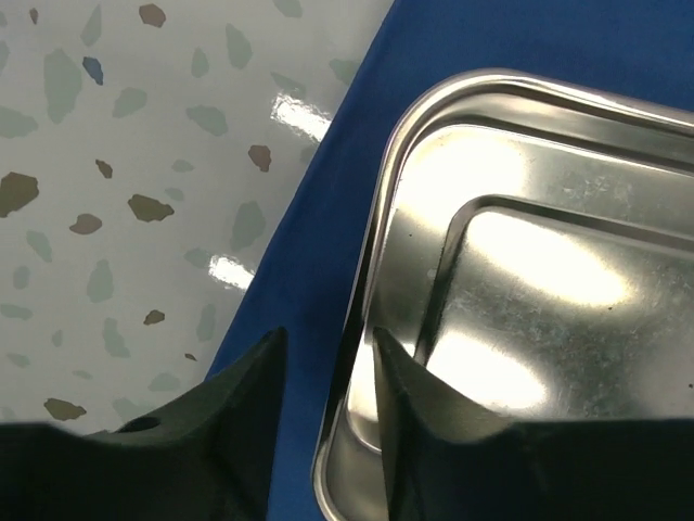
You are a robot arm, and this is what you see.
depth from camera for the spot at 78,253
18.0 centimeters.

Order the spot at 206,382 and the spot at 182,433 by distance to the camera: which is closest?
The spot at 182,433.

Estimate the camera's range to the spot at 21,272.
18.4 centimeters.

